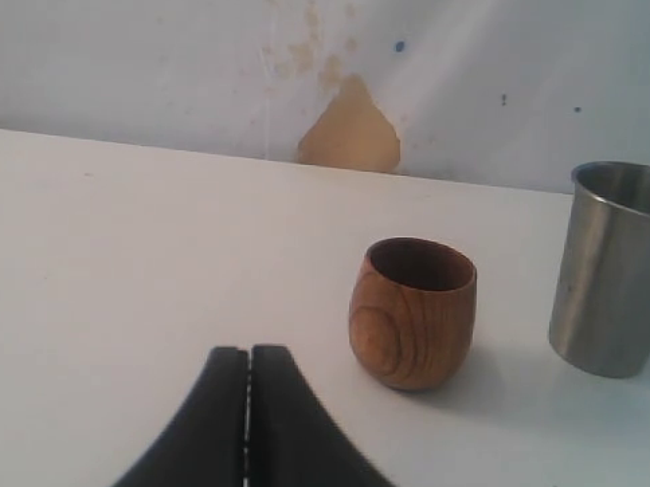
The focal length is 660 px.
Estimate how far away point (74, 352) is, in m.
0.355
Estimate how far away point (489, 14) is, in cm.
53.6
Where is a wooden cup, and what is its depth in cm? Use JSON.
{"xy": [412, 313], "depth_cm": 30.7}
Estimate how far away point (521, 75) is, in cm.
55.4
